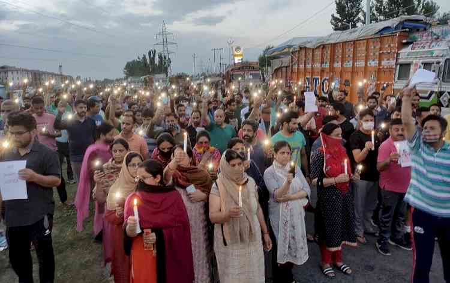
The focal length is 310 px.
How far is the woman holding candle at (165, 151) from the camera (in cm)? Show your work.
Edges: (169, 132), (159, 161)
Physical span ≈ 34.7 cm
Span in the image = √((169 - 159)² + (161 - 132)²) = 31 px
Distance = focal length · physical span / span in the image = 310 · 34.7 / 31 = 347.0 cm
